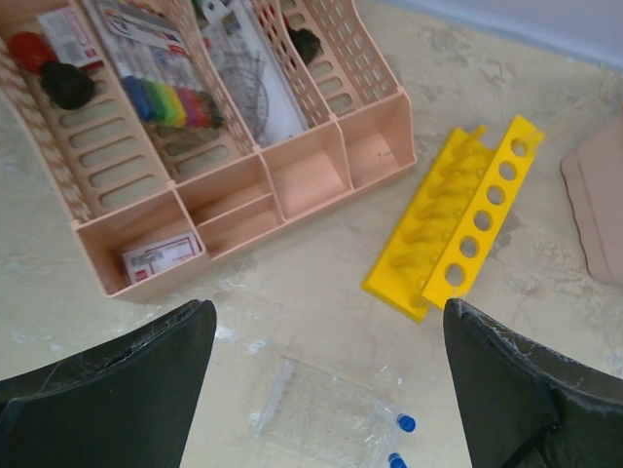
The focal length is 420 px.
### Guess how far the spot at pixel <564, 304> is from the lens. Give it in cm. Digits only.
48.5

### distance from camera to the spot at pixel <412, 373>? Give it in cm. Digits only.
44.4

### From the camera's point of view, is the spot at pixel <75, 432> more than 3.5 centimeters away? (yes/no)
Yes.

